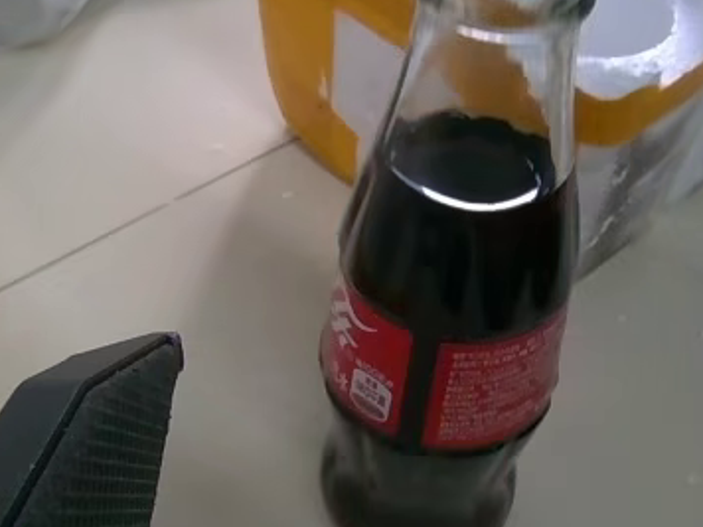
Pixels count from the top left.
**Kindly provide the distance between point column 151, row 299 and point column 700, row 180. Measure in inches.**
approximately 8.9 in

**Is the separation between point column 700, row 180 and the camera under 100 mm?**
no

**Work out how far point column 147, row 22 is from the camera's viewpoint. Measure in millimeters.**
approximately 408 mm

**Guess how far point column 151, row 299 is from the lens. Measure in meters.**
approximately 0.286 m

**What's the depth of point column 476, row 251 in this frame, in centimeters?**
approximately 13.9 cm

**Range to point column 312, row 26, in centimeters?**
approximately 28.0 cm

